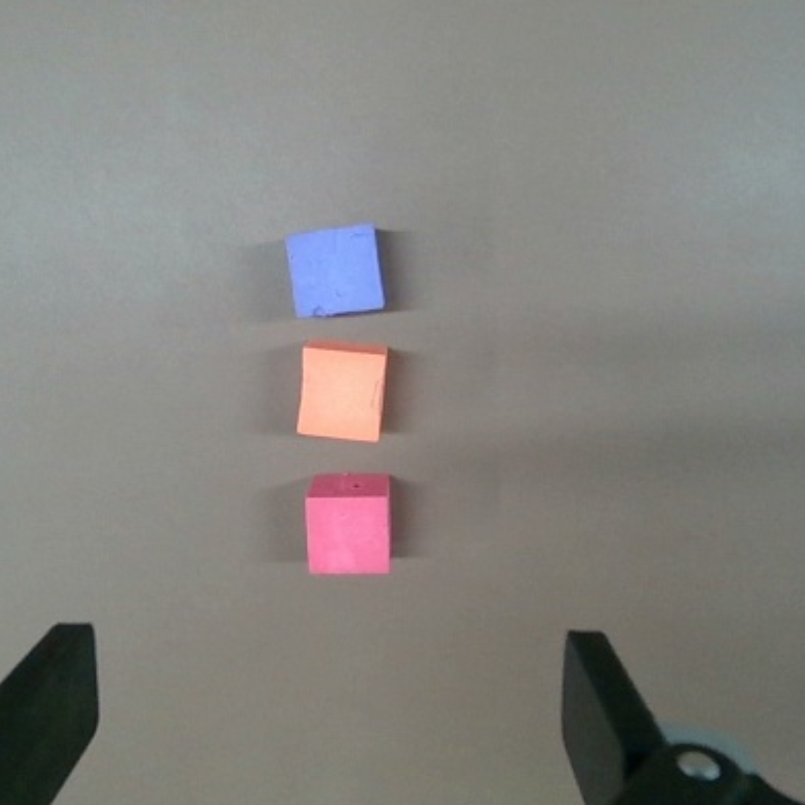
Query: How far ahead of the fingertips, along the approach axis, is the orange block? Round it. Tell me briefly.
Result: Something like 0.41m.
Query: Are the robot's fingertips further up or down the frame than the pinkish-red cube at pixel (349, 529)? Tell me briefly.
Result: The robot's fingertips are further down in the frame.
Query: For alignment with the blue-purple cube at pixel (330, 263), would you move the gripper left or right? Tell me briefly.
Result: Should be left.
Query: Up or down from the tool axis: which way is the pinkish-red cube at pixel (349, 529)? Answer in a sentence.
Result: Shift down.
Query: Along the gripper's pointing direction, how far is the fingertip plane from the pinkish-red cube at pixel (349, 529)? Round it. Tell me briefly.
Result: About 0.41m along the axis.
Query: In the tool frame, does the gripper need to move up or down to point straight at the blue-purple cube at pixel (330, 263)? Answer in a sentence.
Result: Go up.
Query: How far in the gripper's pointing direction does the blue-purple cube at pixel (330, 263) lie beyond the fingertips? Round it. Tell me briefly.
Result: 0.40m in the pointing direction.
